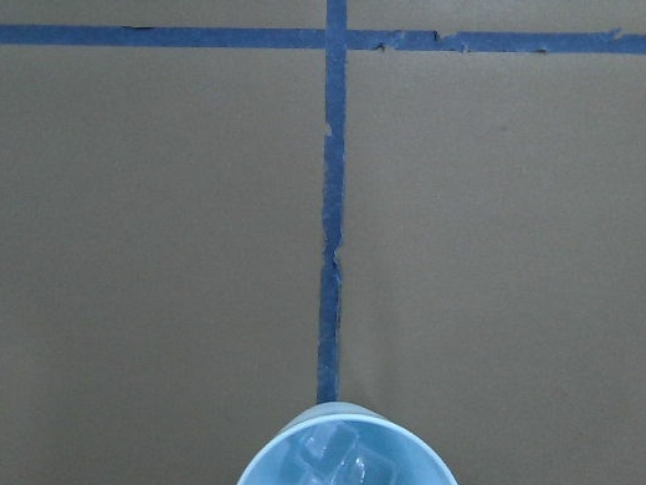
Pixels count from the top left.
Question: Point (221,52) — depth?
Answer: 0.276 meters

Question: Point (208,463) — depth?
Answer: 0.257 meters

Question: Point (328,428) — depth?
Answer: 0.249 meters

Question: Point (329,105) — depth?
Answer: 0.274 meters

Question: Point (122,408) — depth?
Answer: 0.259 meters

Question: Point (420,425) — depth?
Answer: 0.260 meters

